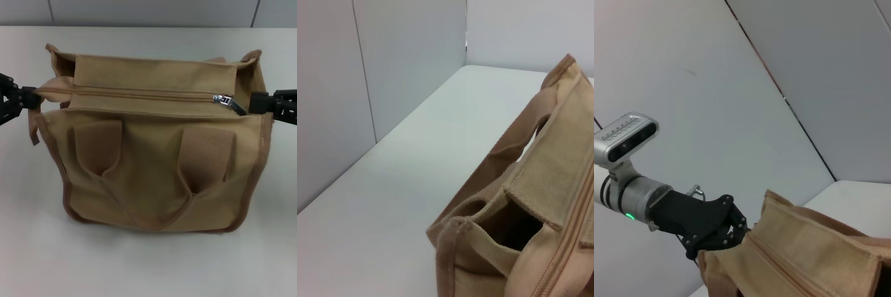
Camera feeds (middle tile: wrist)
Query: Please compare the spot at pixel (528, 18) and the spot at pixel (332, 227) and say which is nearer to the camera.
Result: The spot at pixel (332, 227)
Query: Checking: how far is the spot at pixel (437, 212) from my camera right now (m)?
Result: 0.500 metres
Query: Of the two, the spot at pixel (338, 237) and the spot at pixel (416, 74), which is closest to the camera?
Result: The spot at pixel (338, 237)
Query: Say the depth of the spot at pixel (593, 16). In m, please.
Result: 0.777 metres
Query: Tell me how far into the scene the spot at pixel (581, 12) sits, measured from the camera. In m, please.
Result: 0.782 metres
